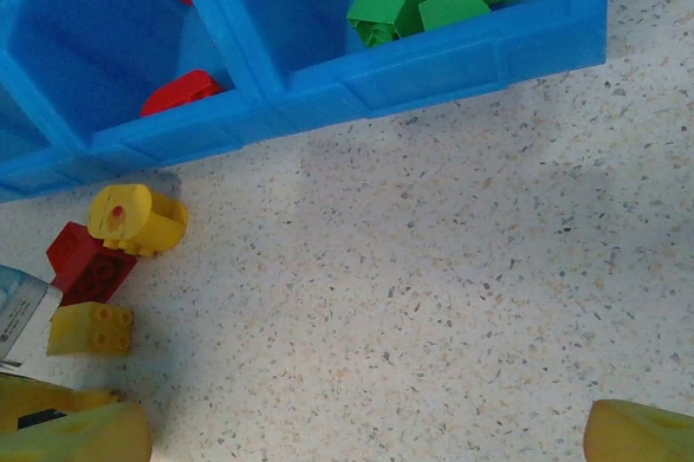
<question>Forward distance along the tool axis, fingertips to the yellow round brick, in mm? Answer in a sentence.</question>
<answer>It's 205 millimeters.</answer>
<question>Is the yellow round brick leftward or rightward of the gripper? Tell me briefly.</question>
<answer>left</answer>
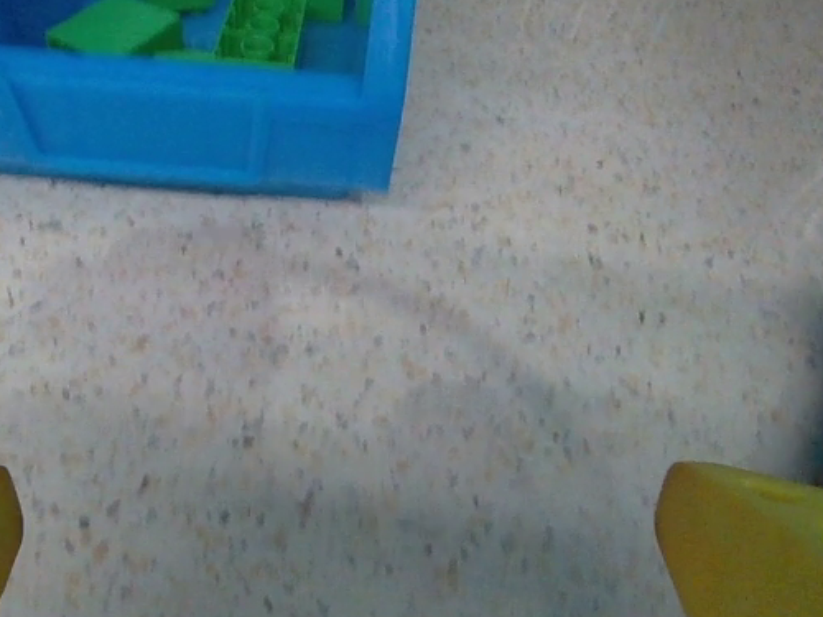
<question>Forward distance along the tool axis, fingertips to the tray at x=193, y=122, in mm? Answer in a sentence.</question>
<answer>It's 114 millimeters.</answer>
<question>Is the green legos at x=264, y=25 leftward or rightward of the gripper? Tell me briefly.</question>
<answer>left</answer>
